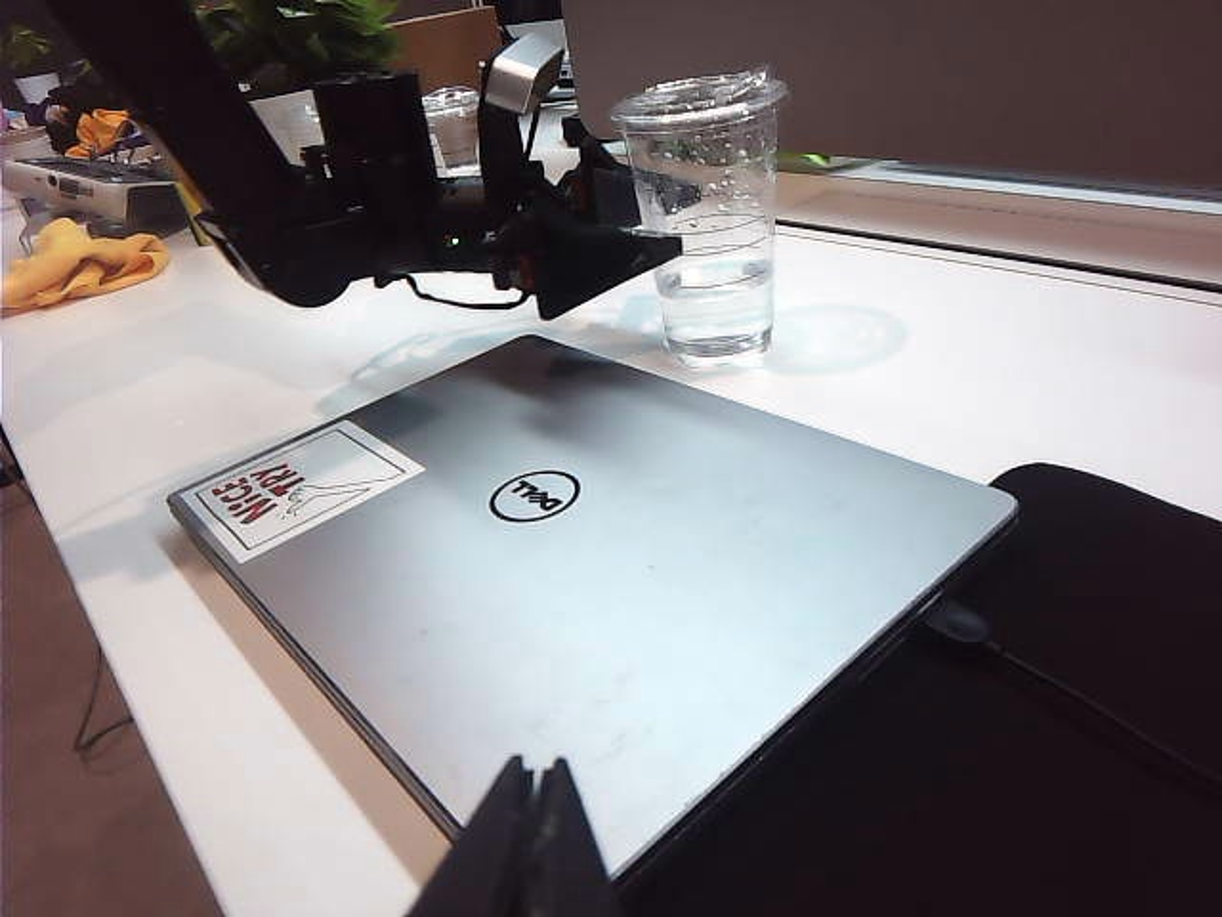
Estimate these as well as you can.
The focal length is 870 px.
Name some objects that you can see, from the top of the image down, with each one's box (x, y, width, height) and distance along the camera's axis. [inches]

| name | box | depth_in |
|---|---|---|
| green potted plant | [197, 0, 200, 162] | 37.2 |
| clear plastic cup | [611, 67, 176, 300] | 17.4 |
| yellow cloth | [0, 218, 170, 93] | 33.2 |
| silver Dell laptop | [170, 336, 846, 537] | 13.6 |
| black desk mat | [621, 464, 601, 453] | 9.5 |

